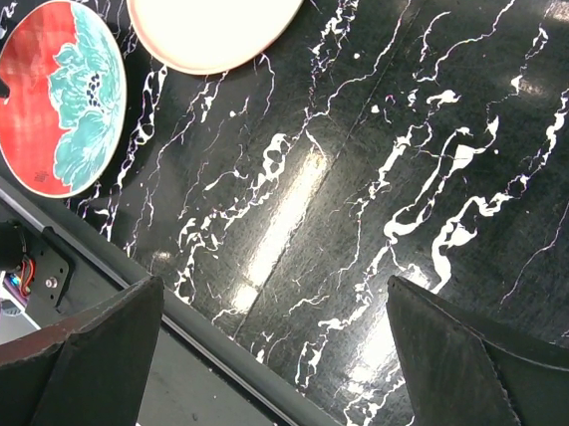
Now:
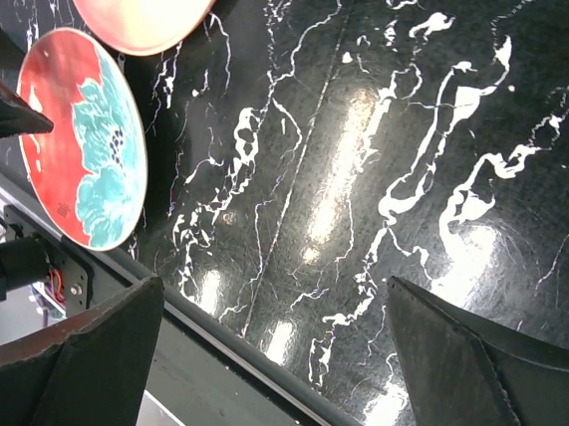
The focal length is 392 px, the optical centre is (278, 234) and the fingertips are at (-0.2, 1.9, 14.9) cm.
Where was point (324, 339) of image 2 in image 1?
[316, 342]
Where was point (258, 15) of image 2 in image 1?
[305, 63]
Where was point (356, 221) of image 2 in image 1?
[363, 238]
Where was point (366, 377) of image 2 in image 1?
[350, 379]
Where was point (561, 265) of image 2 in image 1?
[520, 285]
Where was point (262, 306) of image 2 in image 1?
[260, 309]
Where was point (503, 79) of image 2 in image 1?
[491, 144]
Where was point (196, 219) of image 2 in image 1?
[208, 224]
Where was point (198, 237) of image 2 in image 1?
[207, 240]
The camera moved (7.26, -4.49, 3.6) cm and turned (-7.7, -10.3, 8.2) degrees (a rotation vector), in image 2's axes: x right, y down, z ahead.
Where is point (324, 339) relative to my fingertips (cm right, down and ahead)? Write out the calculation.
Match in image 1: (316, 342)
Lens distortion: small
Without the rotation = (316, 342) rotated by (7.7, 10.3, -8.2) degrees = (399, 278)
Shift in x = 399 - 324 = 75 px
Pixels from centre = 399 - 278 = 121 px
Depth = (focal length * move right - pixels from centre * move ahead) / shift = (392 * 7.26 - 121 * 3.6) / 75 = (2845.92 - 435.6) / 75 = 2410.32 / 75 = 32.1 cm
Right of the camera = (x - centre x) * depth / focal length = (324 - 278) * 32.1 / 392 = 3.8 cm
Down from the camera = (y - centre y) * depth / focal length = (339 - 234) * 32.1 / 392 = 8.6 cm
From the fingertips = (right, down, depth) - fingertips = (3.8, 8.6, 32.1) - (-0.2, 1.9, 14.9) = (4.0, 6.7, 17.2) cm
Would the fingertips close on that exact spot? no
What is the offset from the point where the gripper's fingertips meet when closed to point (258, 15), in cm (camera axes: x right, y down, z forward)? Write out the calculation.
Match in image 1: (305, 63)
Lens distortion: small
Without the rotation = (305, 63) rotated by (7.7, 10.3, -8.2) degrees = (350, -17)
Shift in x = 350 - 258 = 92 px
Pixels from centre = 350 - 278 = 72 px
Depth = (focal length * move right - pixels from centre * move ahead) / shift = (392 * 7.26 - 72 * 3.6) / 92 = (2845.92 - 259.2) / 92 = 2586.72 / 92 = 28.1 cm
Right of the camera = (x - centre x) * depth / focal length = (258 - 278) * 28.1 / 392 = -1.4 cm
Down from the camera = (y - centre y) * depth / focal length = (15 - 234) * 28.1 / 392 = -15.7 cm
From the fingertips = (right, down, depth) - fingertips = (-1.4, -15.7, 28.1) - (-0.2, 1.9, 14.9) = (-1.2, -17.6, 13.2) cm
Would the fingertips close on that exact spot? no
